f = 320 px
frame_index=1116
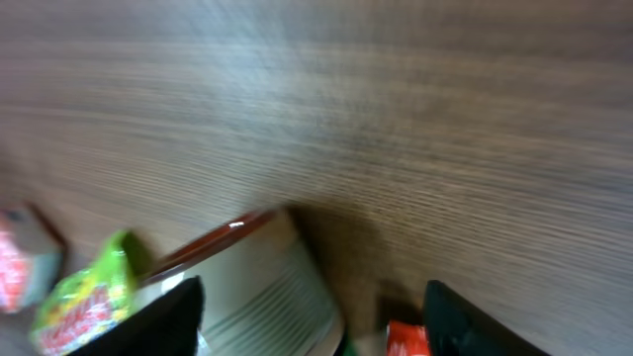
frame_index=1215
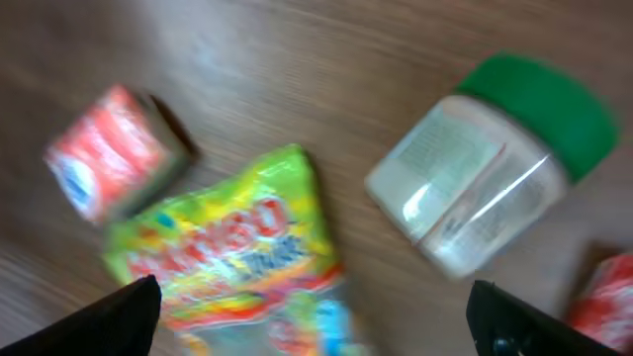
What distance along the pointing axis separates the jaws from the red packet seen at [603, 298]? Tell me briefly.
The red packet seen at [603, 298]: 0.058 m.
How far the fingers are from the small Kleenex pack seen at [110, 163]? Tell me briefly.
My estimate: 0.159 m.
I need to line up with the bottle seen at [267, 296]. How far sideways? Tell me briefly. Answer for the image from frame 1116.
Probably 0.018 m left.
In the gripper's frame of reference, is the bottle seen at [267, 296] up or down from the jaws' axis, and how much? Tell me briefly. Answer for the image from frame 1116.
0.022 m down.
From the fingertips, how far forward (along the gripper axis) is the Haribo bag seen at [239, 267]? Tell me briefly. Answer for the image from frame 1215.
0.072 m from the fingertips.
